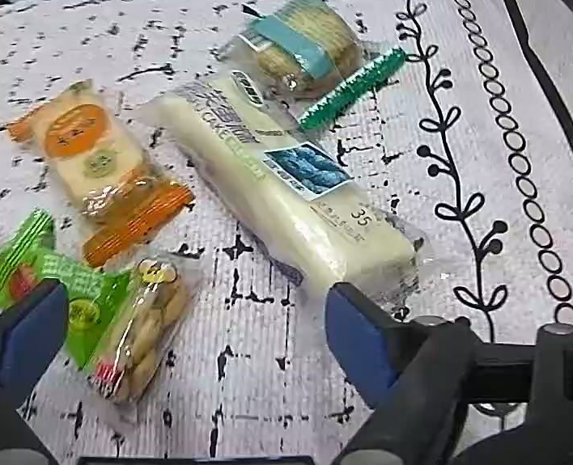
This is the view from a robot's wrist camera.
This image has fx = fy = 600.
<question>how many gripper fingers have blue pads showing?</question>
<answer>Two</answer>
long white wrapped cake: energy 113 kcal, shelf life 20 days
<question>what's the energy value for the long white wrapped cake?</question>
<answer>113 kcal</answer>
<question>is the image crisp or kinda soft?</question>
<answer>It's a bit soft and grainy, with fine print hard to read.</answer>
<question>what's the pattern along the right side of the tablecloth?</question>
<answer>A black leafy vine with a chain of small ovals running beside it.</answer>
<question>Which is at less depth: pixel (244, 394) or pixel (525, 42)?</question>
<answer>Pixel (244, 394)</answer>
